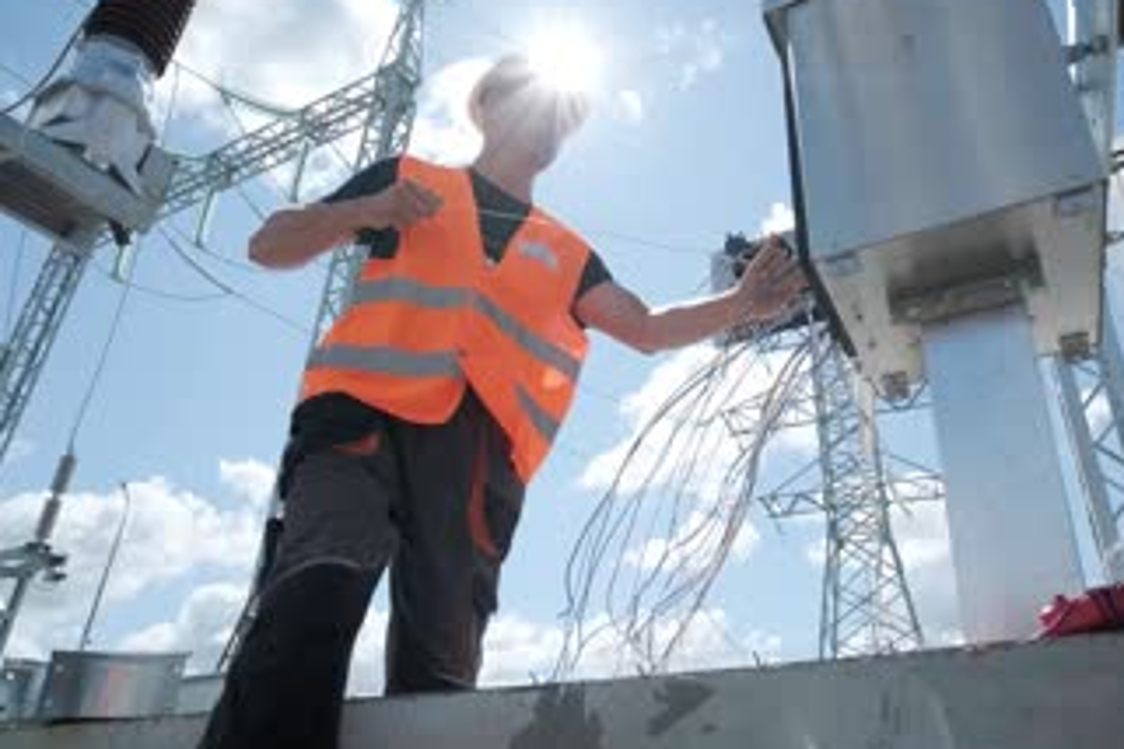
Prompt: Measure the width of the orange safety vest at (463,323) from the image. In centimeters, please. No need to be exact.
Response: In reality, the orange safety vest at (463,323) is 53 centimeters wide.

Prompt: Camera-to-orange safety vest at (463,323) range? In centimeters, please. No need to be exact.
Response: The camera sees the orange safety vest at (463,323) at a depth of 207 centimeters.

